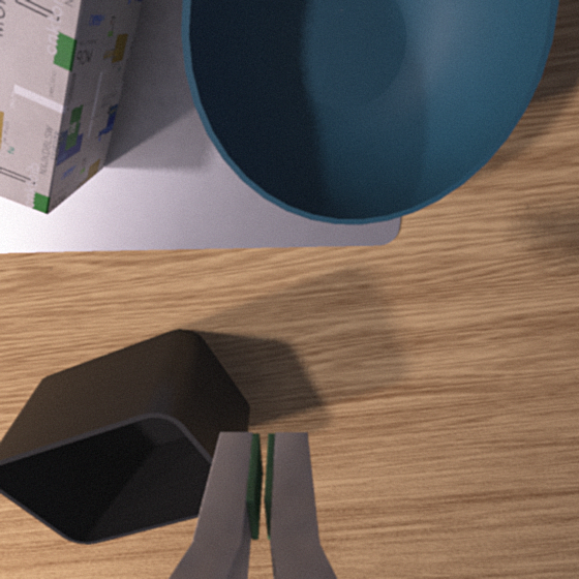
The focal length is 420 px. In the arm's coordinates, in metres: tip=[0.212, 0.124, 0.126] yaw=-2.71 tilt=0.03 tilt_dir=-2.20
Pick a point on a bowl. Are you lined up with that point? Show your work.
Bowl: pixel (362, 95)
Going straight down, the gripper lands at: (275, 211)
Offset right in the image ≈ 0.050 m
Offset up in the image ≈ 0.068 m
Image right, in the arm's axes = (cos(yaw), sin(yaw)) = (cos(-2.71), sin(-2.71)) = (-0.908, -0.418)
Image up, in the arm's axes = (-sin(yaw), cos(yaw)) = (0.418, -0.908)
Move = offset right · image right + offset up · image up = 0.050 · (-0.908, -0.418) + 0.068 · (0.418, -0.908) = (-0.017, -0.083) m
New position = tip + move = (0.212, 0.124) + (-0.017, -0.083) = (0.195, 0.041) m
Distance to move = √((-0.017)² + (-0.083)²) = 0.085 m
Lined up (within 0.02 m)? 0.085 ≥ 0.02, so no
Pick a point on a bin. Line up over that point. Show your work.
Bin: pixel (128, 458)
Going straight down, the gripper lands at: (275, 211)
Offset right in the image ≈ -0.146 m
Offset up in the image ≈ -0.240 m
Image right, in the arm's axes = (cos(yaw), sin(yaw)) = (cos(-2.71), sin(-2.71)) = (-0.908, -0.418)
Image up, in the arm's axes = (-sin(yaw), cos(yaw)) = (0.418, -0.908)
Move = offset right · image right + offset up · image up = -0.146 · (-0.908, -0.418) + (-0.240) · (0.418, -0.908) = (0.032, 0.279) m
New position = tip + move = (0.212, 0.124) + (0.032, 0.279) = (0.244, 0.403) m
Distance to move = √(0.032² + 0.279²) = 0.281 m
Lined up to begin with (within 0.02 m)? 0.281 ≥ 0.02, so no
